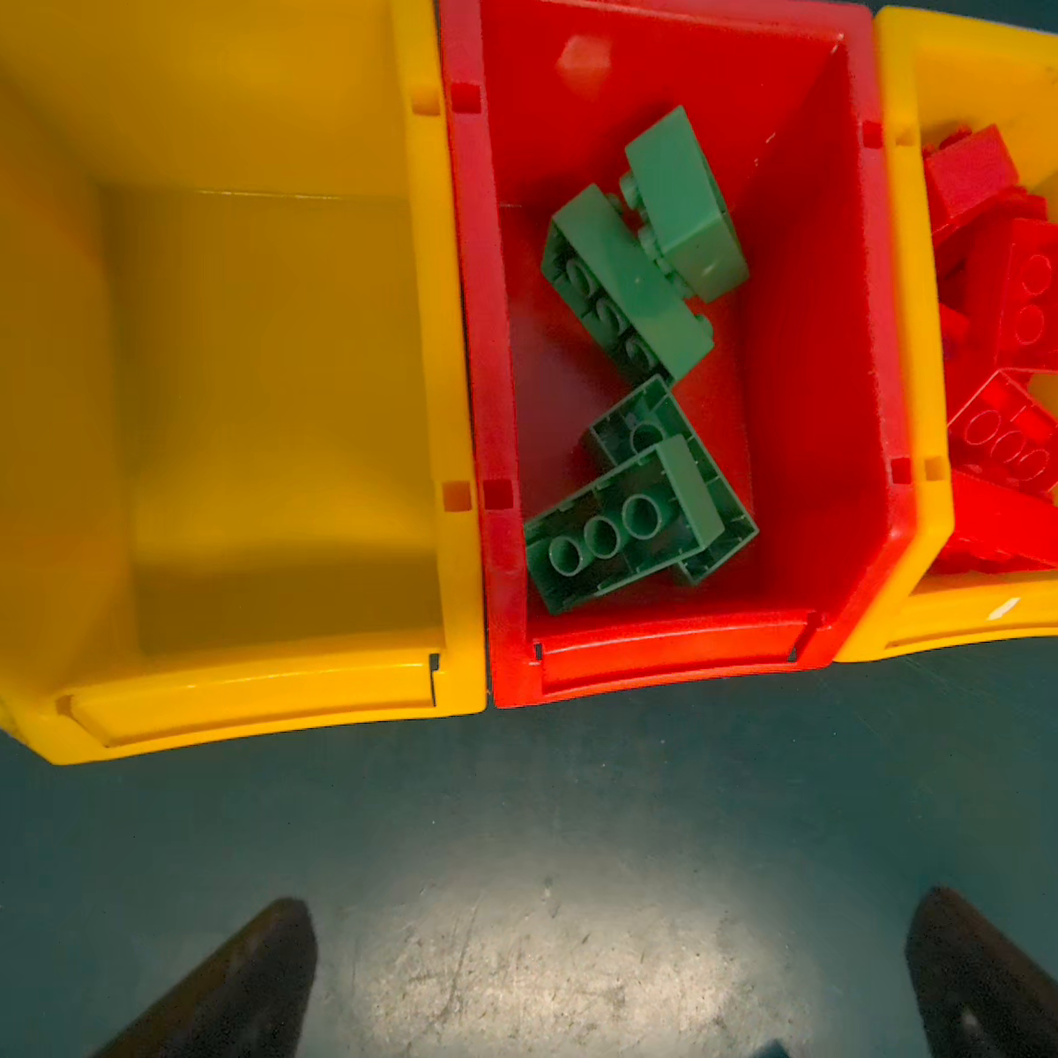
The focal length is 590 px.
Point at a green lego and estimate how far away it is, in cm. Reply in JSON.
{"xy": [644, 519], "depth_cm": 18.1}
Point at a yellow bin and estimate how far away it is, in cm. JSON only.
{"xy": [137, 196], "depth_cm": 19.6}
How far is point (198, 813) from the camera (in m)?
0.200
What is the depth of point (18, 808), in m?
0.189
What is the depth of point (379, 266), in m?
0.212
